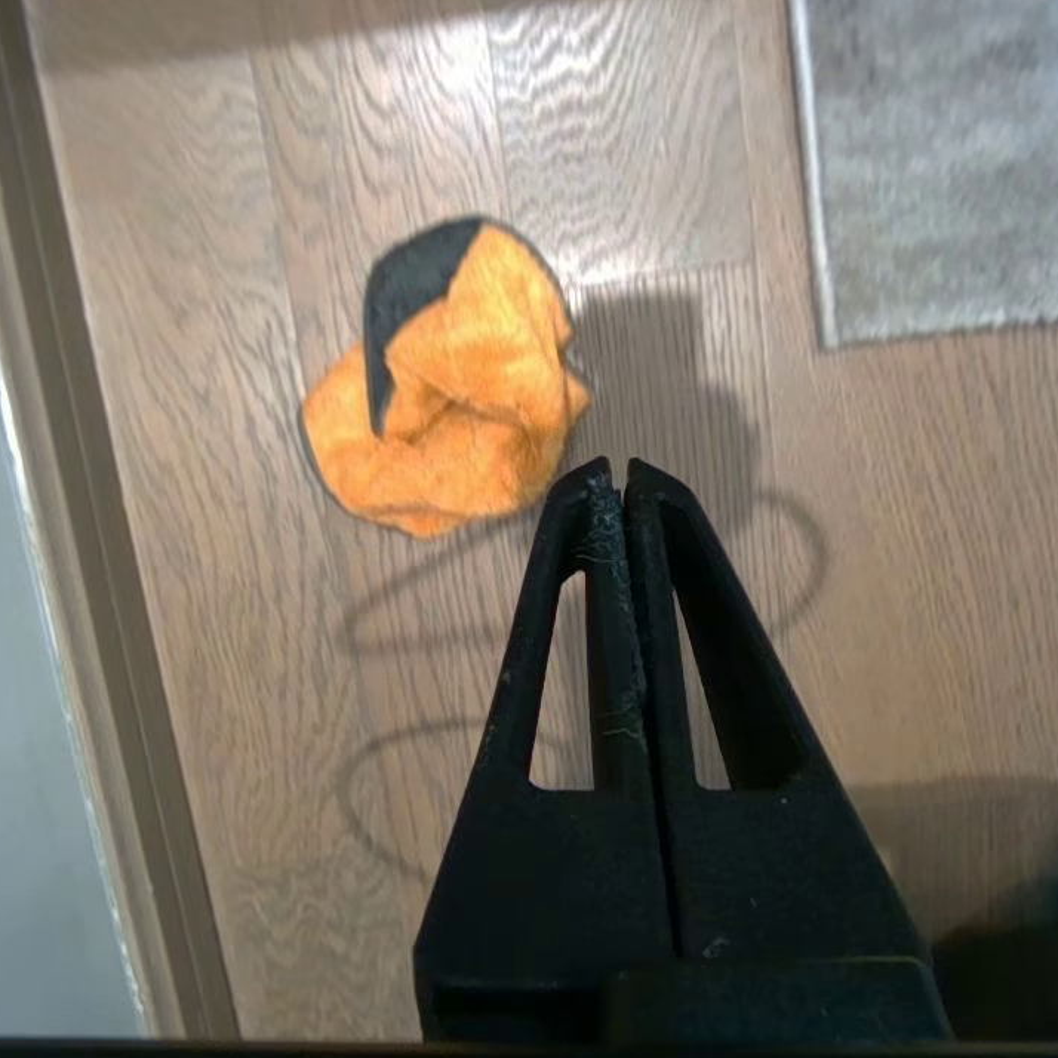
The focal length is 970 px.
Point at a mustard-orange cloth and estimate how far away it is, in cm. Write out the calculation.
Location: (458, 461)
Edges: (351, 511), (566, 310)
Size in the image = sqrt((566 - 351)**2 + (511 - 310)**2) = 294 px
Real size ~ 15.9 cm
Distance = focal length * real size / size in the image = 970 * 15.9 / 294 = 52.5 cm
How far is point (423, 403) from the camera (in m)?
0.503
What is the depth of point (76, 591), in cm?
50.8
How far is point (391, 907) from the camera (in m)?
0.609
